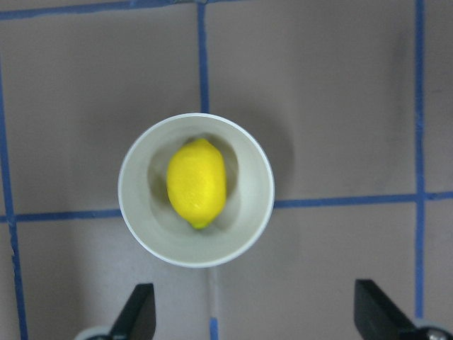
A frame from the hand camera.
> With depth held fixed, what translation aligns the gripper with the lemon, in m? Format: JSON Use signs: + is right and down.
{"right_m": -0.045, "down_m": -0.036}
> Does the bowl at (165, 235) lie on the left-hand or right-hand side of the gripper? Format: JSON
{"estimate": "left"}
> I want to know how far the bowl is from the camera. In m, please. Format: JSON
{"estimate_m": 0.359}
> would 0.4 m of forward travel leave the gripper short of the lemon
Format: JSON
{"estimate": false}
